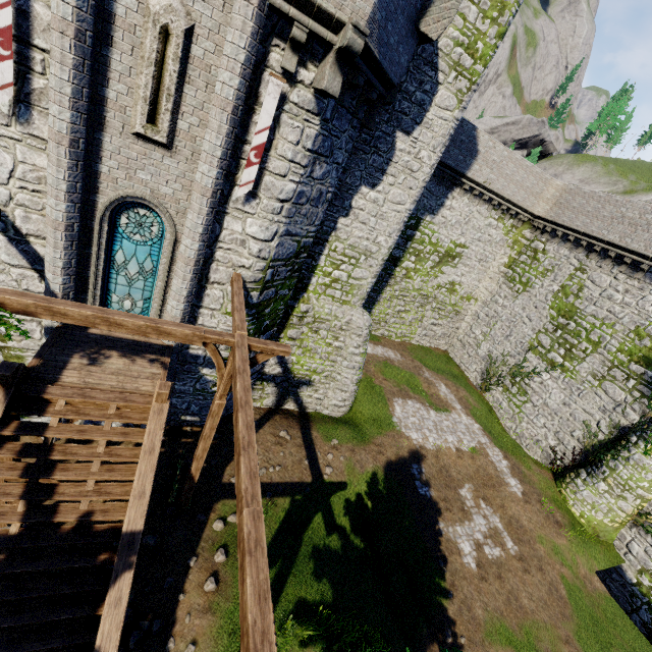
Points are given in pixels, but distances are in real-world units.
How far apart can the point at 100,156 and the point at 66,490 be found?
7.44 metres

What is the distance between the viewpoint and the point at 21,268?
8.59 meters

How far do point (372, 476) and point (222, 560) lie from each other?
7.74 m

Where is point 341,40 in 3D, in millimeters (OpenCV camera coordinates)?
(348, -6290, 7176)

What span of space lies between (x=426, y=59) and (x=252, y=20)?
7.31 m

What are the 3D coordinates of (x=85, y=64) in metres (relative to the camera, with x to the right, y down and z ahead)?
(-4.80, -5.21, 6.50)

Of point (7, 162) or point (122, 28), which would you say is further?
point (7, 162)

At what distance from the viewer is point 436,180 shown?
22.2 metres

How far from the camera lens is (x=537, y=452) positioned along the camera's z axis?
22.1 metres

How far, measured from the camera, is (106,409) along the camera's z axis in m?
7.69

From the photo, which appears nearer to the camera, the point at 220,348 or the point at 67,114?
the point at 67,114

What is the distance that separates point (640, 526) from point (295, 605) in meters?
19.0

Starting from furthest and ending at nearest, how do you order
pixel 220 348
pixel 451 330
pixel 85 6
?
pixel 451 330
pixel 220 348
pixel 85 6

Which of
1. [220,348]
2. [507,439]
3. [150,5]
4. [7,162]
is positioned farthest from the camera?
[507,439]

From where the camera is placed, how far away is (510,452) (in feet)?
68.4

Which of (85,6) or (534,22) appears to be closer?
(85,6)

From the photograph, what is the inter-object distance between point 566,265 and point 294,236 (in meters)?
21.7

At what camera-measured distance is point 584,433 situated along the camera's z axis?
1995cm

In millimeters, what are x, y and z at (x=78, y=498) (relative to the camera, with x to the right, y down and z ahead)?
(-5077, 3548, 6699)

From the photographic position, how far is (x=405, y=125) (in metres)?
12.2

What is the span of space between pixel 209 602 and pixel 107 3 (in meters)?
13.7

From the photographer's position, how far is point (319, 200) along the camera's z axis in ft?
35.6

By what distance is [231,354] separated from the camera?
7227mm
